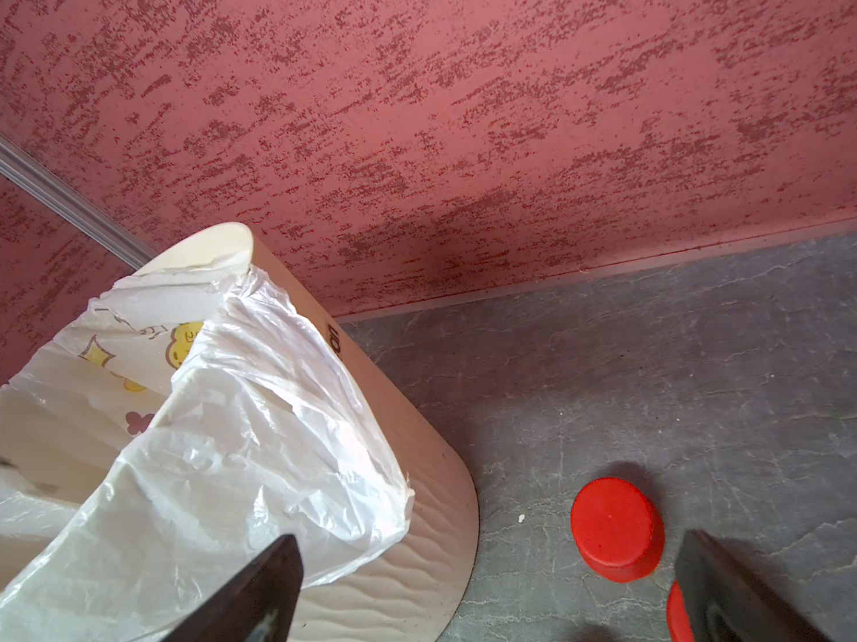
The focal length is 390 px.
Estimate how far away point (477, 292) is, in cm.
58.8
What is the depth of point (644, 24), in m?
0.32
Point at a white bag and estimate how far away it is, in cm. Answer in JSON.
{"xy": [236, 436], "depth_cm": 15.9}
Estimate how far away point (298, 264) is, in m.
0.66
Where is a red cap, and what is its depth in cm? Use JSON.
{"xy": [617, 527], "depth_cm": 30.0}
